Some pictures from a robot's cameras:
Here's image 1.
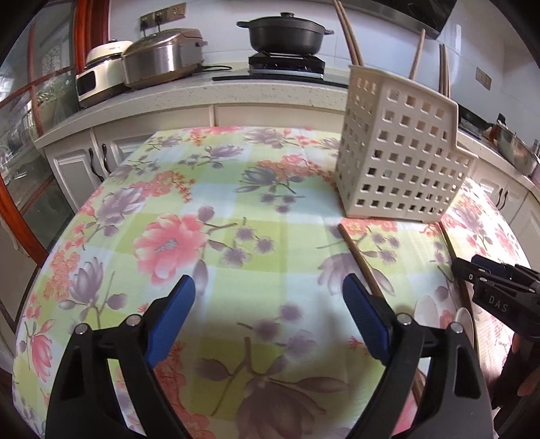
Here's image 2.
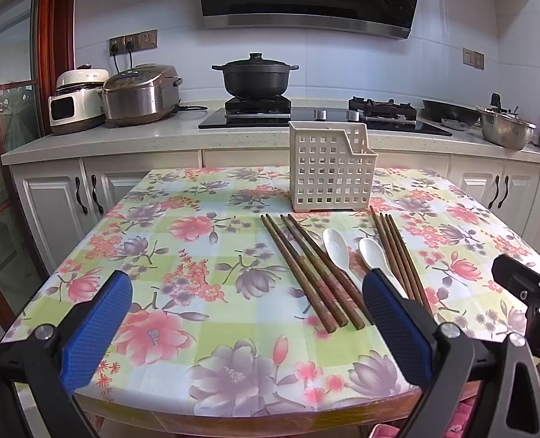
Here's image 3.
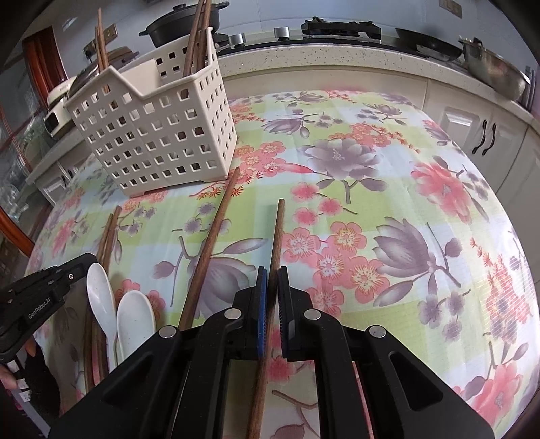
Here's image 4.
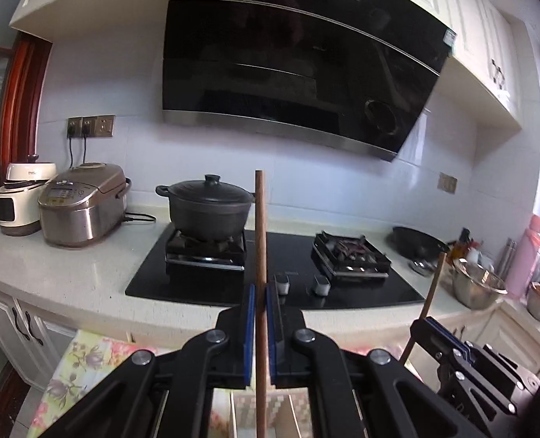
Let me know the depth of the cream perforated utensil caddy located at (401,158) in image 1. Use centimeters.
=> 15.1 centimeters
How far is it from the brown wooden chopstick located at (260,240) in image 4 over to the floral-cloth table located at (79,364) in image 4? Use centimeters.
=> 48.8 centimeters
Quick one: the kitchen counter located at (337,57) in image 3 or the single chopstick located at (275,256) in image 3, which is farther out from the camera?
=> The kitchen counter
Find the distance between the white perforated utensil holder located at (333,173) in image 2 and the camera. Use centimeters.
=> 45.4 centimeters
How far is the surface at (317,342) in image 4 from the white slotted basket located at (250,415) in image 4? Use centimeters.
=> 29.4 centimeters
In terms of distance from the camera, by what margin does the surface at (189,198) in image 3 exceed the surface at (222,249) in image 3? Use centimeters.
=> 4.1 centimeters
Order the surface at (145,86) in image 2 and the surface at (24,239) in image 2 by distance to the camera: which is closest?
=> The surface at (145,86) in image 2
